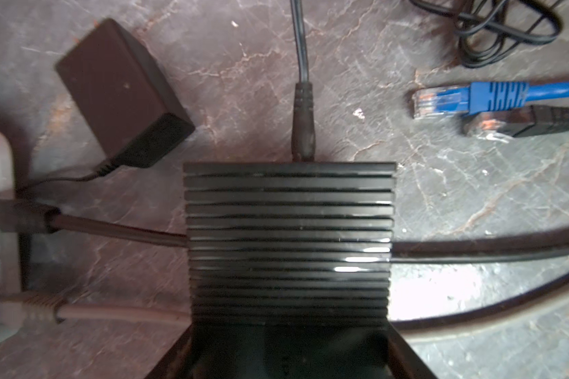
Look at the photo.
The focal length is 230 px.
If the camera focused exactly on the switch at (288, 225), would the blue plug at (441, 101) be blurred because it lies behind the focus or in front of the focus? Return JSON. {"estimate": "behind the focus"}
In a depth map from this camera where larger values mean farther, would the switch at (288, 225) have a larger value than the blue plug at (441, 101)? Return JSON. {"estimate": "no"}
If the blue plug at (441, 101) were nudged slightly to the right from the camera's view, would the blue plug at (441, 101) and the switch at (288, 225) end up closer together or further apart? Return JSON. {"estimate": "further apart"}
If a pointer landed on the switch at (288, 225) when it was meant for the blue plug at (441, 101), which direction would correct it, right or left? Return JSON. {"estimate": "right"}
